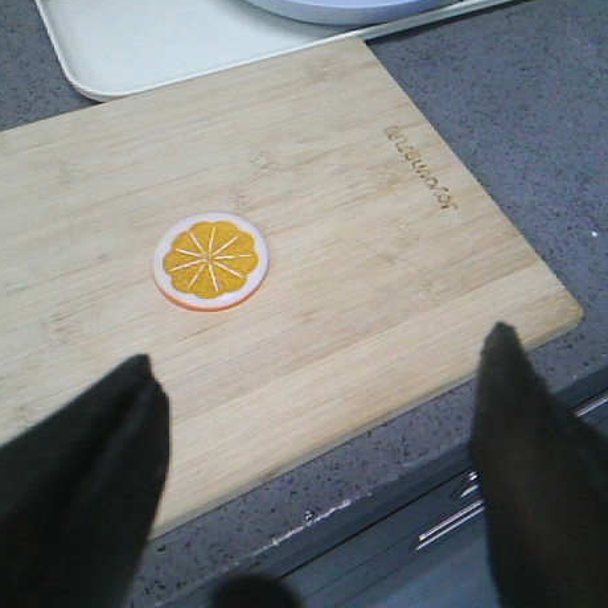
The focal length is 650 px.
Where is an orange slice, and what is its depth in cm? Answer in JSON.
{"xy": [212, 257], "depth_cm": 32.4}
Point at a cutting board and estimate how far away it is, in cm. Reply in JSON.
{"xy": [38, 218], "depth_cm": 33.3}
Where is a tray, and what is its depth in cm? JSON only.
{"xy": [130, 33], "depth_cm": 44.2}
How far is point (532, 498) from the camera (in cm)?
9.1
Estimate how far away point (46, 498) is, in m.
0.07
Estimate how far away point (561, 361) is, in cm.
32.0
